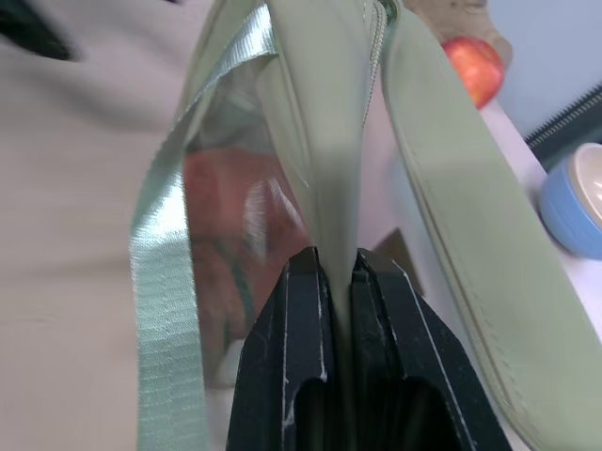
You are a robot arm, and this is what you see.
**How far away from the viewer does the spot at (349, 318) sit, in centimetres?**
6.9 cm

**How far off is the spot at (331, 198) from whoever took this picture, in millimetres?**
77 mm

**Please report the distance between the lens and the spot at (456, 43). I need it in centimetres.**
38.0 cm

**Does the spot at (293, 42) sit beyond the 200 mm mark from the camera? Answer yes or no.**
no

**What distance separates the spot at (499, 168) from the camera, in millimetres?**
115 mm

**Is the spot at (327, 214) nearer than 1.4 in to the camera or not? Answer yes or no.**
no

